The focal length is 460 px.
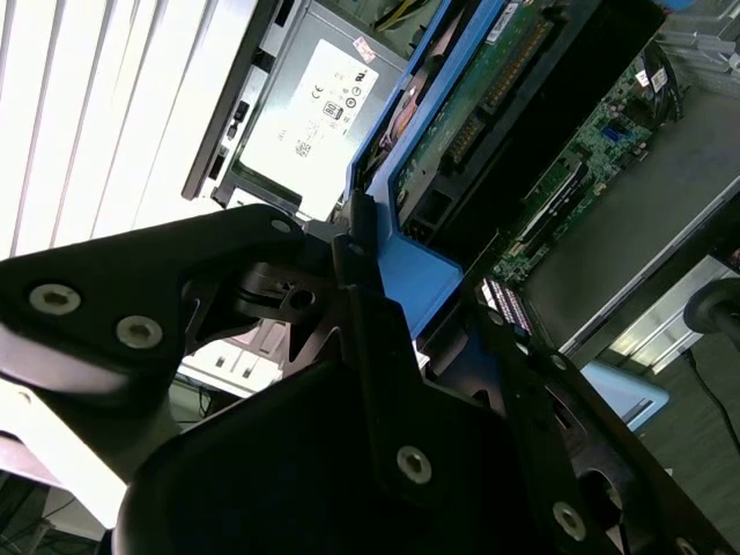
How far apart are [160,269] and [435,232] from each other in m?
0.074

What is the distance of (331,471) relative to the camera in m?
0.065

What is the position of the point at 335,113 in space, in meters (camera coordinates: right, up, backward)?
(-0.022, 0.108, -0.307)

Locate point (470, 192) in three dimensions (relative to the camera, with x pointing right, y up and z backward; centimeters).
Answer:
(2.7, 2.2, -12.3)

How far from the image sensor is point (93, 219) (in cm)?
52.3

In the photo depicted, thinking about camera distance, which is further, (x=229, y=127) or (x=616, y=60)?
(x=229, y=127)

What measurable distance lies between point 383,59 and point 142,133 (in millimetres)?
304

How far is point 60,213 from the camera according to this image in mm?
519

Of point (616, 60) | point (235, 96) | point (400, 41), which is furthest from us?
point (400, 41)

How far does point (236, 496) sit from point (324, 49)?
285 millimetres

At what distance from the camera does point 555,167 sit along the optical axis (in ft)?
1.393

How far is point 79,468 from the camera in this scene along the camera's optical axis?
0.209ft

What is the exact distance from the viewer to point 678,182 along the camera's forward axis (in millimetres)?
379

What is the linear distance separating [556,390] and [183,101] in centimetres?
46.1

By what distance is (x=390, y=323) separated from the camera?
9.1 centimetres

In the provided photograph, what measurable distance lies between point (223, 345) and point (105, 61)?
35.4 centimetres

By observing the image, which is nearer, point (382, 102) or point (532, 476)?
point (532, 476)

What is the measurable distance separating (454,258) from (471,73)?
0.052m

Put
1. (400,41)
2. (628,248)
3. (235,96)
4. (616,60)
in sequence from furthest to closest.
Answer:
(400,41)
(628,248)
(235,96)
(616,60)

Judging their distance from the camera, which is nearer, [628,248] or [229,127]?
[229,127]

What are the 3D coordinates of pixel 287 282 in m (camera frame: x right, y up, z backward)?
(-0.019, -0.002, -0.106)

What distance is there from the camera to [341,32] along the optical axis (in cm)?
28.2

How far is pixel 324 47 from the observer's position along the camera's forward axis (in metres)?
0.286
